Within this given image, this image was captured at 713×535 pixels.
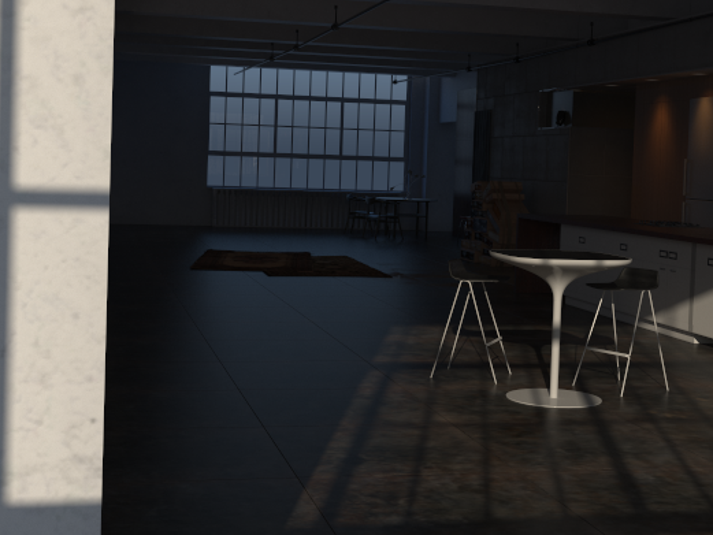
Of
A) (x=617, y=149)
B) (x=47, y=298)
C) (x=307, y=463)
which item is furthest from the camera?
(x=617, y=149)

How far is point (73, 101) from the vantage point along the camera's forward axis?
239 centimetres

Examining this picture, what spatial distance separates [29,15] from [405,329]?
8884mm

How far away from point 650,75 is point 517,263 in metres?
8.19

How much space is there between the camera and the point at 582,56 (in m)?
17.1

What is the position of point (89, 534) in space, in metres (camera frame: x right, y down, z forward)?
(-0.53, 0.53, 2.48)

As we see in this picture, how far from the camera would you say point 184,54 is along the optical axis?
76.0 feet

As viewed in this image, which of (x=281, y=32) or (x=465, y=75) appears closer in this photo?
(x=281, y=32)

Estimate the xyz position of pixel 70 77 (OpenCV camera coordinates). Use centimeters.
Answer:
(-56, -38, 238)

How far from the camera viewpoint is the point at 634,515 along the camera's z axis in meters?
5.33

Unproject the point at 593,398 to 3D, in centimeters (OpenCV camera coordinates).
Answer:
(156, 86, 797)

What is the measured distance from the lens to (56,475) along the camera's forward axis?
2450 millimetres

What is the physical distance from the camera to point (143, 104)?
87.1ft

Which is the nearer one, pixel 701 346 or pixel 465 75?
pixel 701 346

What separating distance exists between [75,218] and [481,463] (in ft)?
13.5

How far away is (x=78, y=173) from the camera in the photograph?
7.89 feet

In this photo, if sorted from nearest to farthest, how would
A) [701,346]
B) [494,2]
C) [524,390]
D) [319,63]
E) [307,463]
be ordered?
[307,463] → [524,390] → [701,346] → [494,2] → [319,63]

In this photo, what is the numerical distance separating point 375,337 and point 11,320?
8.18 metres

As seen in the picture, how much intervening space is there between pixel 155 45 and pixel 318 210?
278 inches

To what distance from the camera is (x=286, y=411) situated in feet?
24.0

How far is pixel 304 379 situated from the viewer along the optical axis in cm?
838

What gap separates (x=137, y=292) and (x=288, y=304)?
6.03 ft
